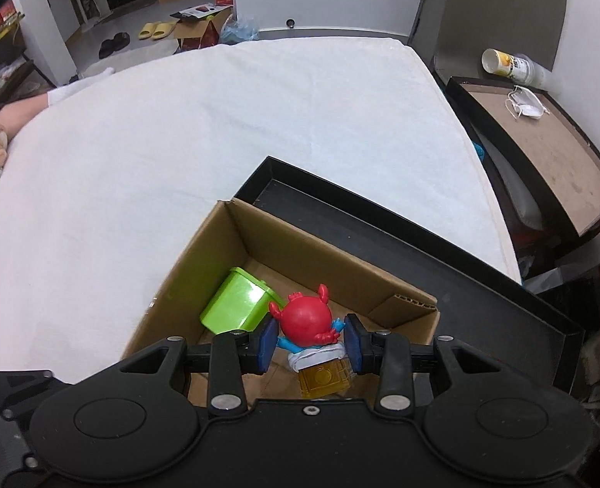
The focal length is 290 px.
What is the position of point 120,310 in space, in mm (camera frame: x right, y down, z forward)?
(-188, 68, 252)

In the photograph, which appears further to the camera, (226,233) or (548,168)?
(548,168)

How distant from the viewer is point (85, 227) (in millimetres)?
292

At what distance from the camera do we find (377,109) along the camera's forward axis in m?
0.36

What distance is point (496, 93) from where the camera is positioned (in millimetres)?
448

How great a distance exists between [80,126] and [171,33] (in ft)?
4.93

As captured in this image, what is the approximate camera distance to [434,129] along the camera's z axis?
1.146ft

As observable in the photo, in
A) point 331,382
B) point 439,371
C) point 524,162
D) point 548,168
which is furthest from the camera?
point 548,168

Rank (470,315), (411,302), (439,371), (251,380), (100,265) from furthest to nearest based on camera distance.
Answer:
(100,265)
(470,315)
(251,380)
(411,302)
(439,371)

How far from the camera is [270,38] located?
1173 mm

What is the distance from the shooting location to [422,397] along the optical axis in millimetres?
202

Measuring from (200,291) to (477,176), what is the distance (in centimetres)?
35.1

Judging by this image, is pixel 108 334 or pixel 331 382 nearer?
pixel 331 382

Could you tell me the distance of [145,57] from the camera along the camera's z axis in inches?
46.80

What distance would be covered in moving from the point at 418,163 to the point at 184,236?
11.22 inches

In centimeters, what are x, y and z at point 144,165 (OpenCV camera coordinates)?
(-20.5, -10.4, 32.7)

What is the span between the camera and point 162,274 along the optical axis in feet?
0.88

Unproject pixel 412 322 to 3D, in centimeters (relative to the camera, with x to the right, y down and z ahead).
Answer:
(7.9, 5.5, 18.6)

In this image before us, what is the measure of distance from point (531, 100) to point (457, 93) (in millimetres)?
241

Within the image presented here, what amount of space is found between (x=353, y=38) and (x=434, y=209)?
0.40 metres

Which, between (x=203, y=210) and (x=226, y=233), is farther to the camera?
(x=203, y=210)

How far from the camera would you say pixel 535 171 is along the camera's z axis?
0.31 m

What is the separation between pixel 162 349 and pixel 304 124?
331 millimetres
